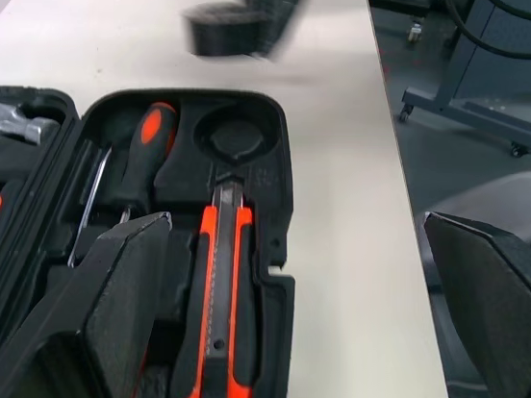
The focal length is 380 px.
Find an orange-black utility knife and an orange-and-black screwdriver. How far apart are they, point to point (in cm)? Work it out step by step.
Orange-black utility knife: at (221, 292), depth ~ 19.3 cm
Orange-and-black screwdriver: at (147, 151), depth ~ 24.3 cm
Offset in the image plane ~ 9.5 cm
Depth offset = 24.3 - 19.3 = 5.0 cm
Straight-line distance = sqrt(offset in the image plane**2 + depth offset**2) = sqrt(9.5**2 + 5.0**2) = 10.7 cm
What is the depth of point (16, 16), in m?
0.376
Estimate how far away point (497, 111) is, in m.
1.070
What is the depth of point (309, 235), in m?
0.232
